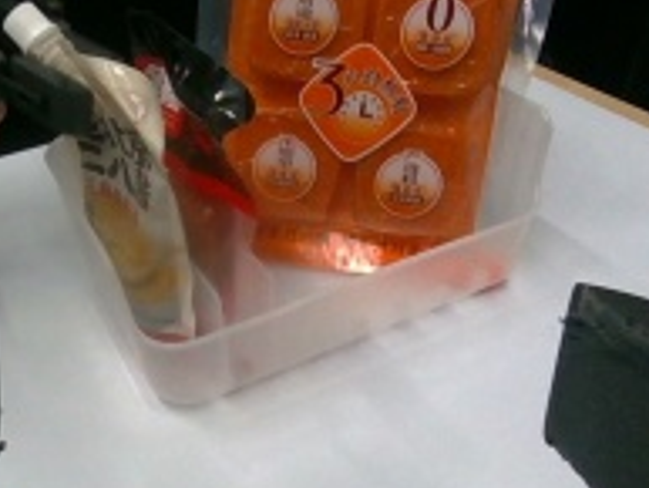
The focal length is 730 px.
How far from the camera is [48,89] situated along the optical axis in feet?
0.978

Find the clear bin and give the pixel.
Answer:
(364, 307)

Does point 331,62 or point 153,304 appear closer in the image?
point 153,304

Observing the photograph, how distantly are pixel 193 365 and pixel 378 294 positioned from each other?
0.322 feet

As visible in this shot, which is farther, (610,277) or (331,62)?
(610,277)

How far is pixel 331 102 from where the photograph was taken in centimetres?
40.2

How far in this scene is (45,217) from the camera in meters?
0.477

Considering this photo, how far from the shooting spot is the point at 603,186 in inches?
20.04

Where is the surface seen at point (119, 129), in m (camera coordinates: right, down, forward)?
(-0.088, -0.049, 0.306)

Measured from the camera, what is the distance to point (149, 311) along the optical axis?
0.327m

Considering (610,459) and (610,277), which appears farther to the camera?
(610,277)

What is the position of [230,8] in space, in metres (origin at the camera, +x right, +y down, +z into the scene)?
(-0.052, -0.127, 0.401)

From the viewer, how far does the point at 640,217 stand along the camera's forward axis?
1.576ft

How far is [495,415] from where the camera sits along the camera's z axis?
13.74 inches

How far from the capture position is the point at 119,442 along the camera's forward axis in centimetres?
32.8

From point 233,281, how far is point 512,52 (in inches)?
7.55

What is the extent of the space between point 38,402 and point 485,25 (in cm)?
29.4

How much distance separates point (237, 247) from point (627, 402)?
25.3 centimetres
